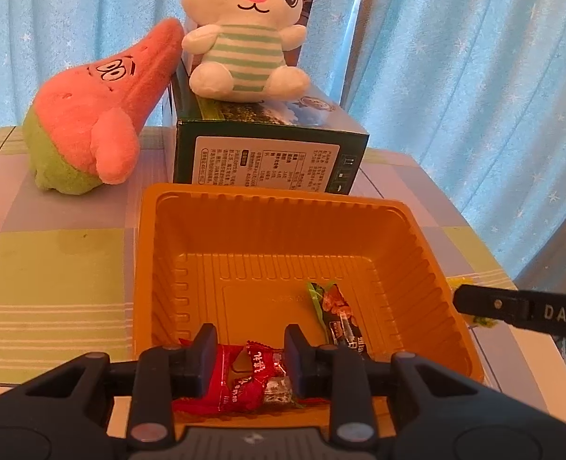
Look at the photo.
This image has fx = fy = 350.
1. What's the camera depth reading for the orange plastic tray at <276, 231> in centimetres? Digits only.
34.4
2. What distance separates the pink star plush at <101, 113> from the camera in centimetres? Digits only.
32.3
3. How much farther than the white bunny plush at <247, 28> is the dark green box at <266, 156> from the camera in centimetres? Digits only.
5.8
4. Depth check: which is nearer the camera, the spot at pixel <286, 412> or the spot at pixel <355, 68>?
spot at pixel <286, 412>
